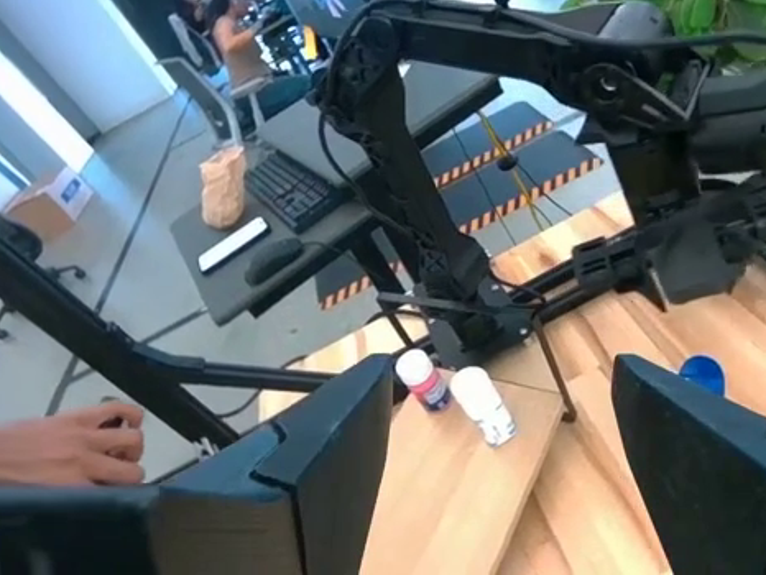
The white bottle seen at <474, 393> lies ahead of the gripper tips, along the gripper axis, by thirty-six centimetres.
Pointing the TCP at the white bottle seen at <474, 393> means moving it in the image down.
